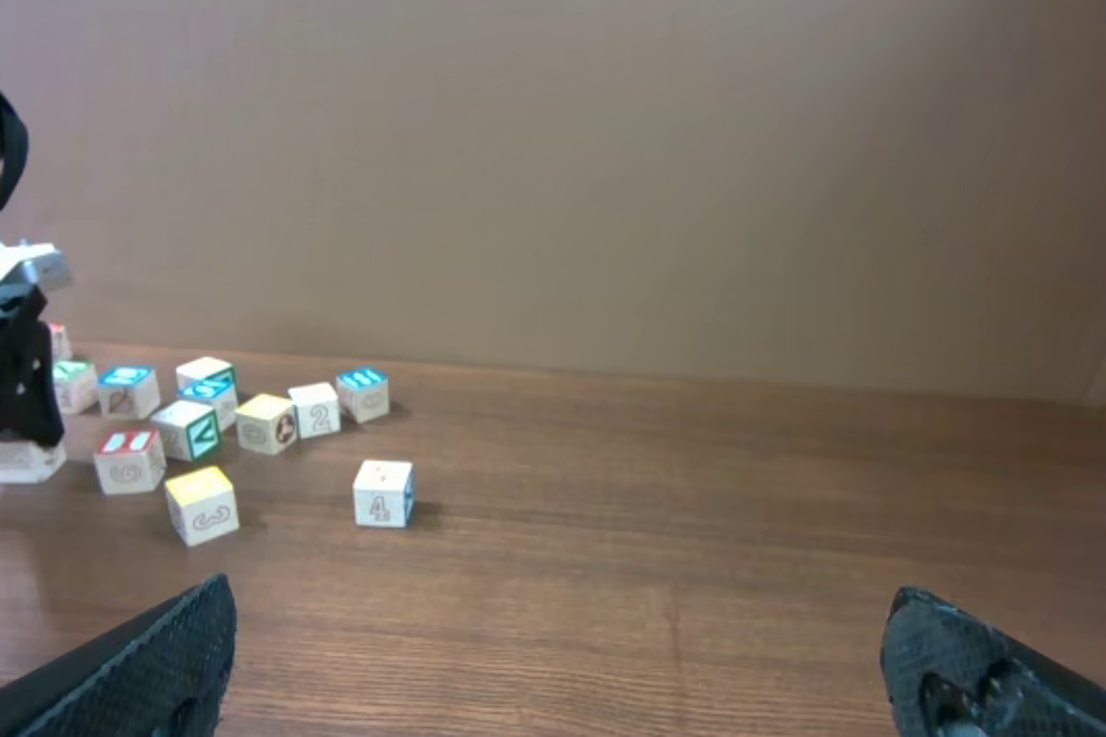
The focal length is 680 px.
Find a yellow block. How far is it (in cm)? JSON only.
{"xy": [204, 484], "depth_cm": 38.7}
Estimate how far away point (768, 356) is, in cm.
63.7
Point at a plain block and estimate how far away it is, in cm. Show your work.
Location: (131, 391)
Opposite edges: (128, 366), (128, 418)
Apparent span = 418 - 366 = 52 px
Real span ~ 3.9 cm
Depth = focal length * real span / apparent span = 680 * 3.9 / 52 = 51.0 cm
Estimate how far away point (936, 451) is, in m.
0.544
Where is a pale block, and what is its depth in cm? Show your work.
Location: (131, 455)
Opposite edges: (129, 432), (129, 493)
Apparent span = 493 - 432 = 61 px
Real span ~ 3.8 cm
Depth = focal length * real span / apparent span = 680 * 3.8 / 61 = 42.4 cm
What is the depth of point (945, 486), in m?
0.495
